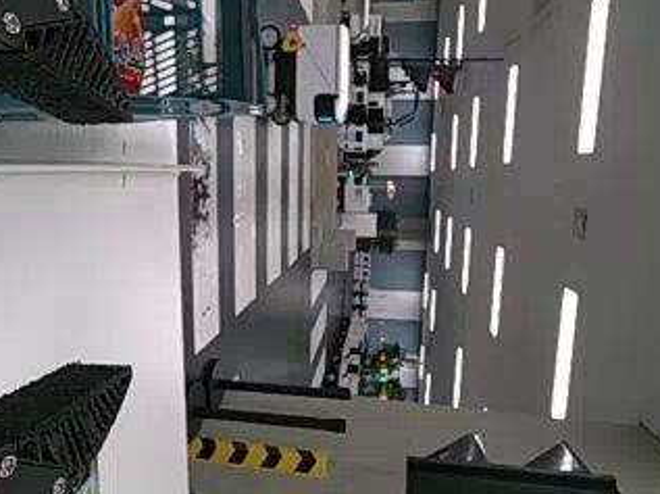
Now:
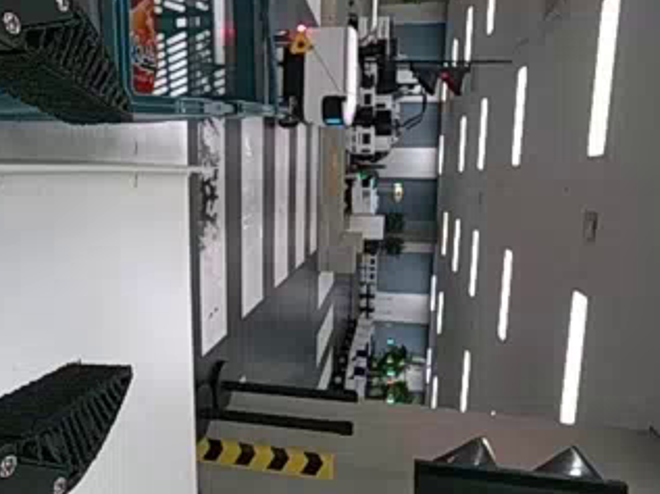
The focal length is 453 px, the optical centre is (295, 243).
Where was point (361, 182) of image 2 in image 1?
[353, 180]
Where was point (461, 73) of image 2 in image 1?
[452, 71]
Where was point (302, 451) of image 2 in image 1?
[296, 449]
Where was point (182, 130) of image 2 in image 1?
[171, 129]
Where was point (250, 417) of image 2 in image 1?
[243, 416]
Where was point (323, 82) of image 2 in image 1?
[315, 80]
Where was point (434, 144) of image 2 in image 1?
[426, 142]
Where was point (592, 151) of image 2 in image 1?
[582, 149]
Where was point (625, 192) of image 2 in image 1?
[614, 190]
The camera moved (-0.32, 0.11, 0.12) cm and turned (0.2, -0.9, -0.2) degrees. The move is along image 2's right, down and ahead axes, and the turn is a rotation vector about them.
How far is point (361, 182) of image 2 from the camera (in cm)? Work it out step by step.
In image 1: (353, 180)
Lens distortion: small
With the camera's turn undone = (353, 180) rotated by (-0.2, 0.9, 0.2) degrees = (360, 182)
Shift in x = 360 - 361 = -1 px, too small to triangulate
Depth ~ 944.1 cm
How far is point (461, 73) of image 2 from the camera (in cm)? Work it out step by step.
In image 1: (452, 71)
Lens distortion: small
With the camera's turn undone = (452, 71) rotated by (-0.2, 0.9, 0.2) degrees = (460, 72)
Shift in x = 460 - 461 = -1 px, too small to triangulate
Depth ~ 598.5 cm
